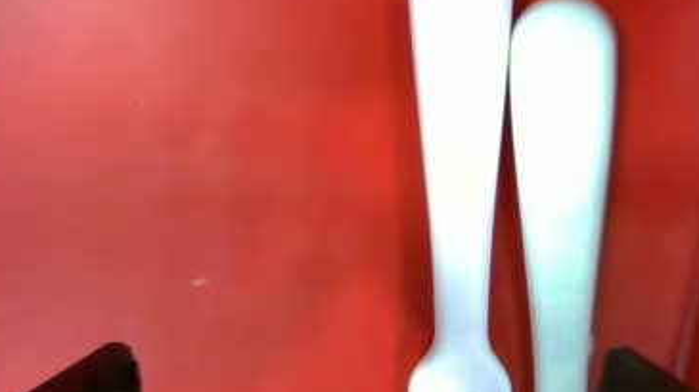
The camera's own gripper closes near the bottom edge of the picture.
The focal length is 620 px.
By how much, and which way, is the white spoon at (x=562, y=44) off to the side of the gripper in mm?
41 millimetres to the right to line up with the white spoon at (x=562, y=44).
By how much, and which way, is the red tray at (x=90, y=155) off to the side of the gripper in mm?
70 millimetres to the left to line up with the red tray.
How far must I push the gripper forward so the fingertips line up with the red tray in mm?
Approx. 69 millimetres.
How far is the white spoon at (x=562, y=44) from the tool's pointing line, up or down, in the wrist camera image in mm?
Move 36 millimetres up.
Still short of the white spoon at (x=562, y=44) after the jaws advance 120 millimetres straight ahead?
Nope
